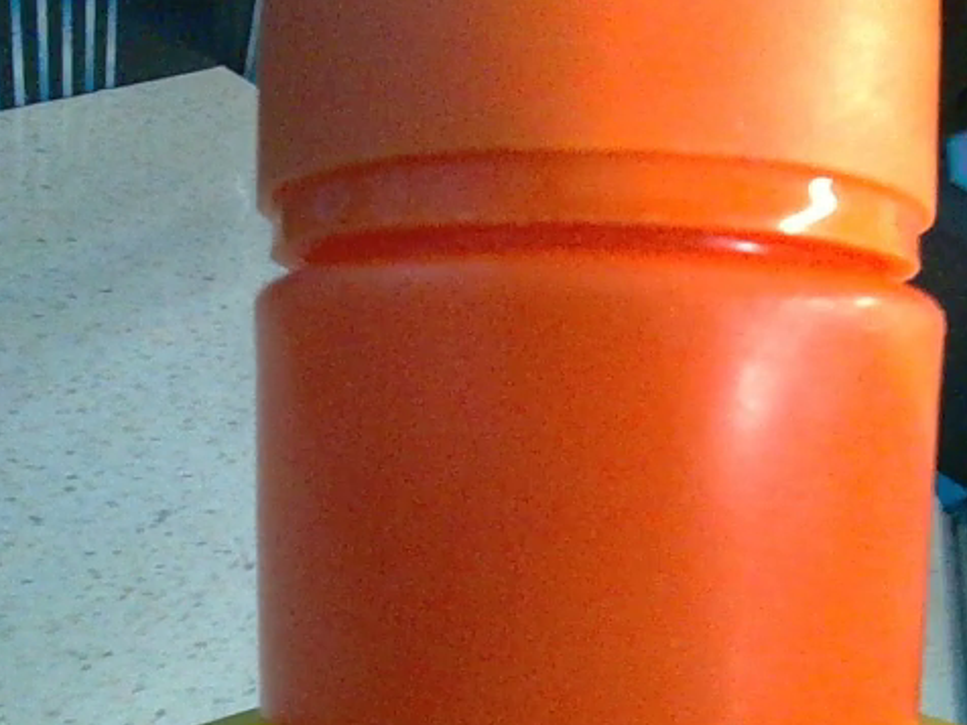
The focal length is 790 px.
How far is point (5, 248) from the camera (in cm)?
41.6
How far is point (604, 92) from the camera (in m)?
0.046
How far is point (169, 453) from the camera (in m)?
0.370
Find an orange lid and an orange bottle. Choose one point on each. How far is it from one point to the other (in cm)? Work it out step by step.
Orange lid: pixel (793, 61), depth ≈ 4.7 cm
Orange bottle: pixel (598, 346), depth ≈ 4.6 cm
Gap in the image plane ≈ 2.1 cm
Depth gap = 4.7 − 4.6 = 0.1 cm
Total distance = √(gap in the image plane² + depth gap²) = √(2.1² + 0.1²) = 2.1 cm
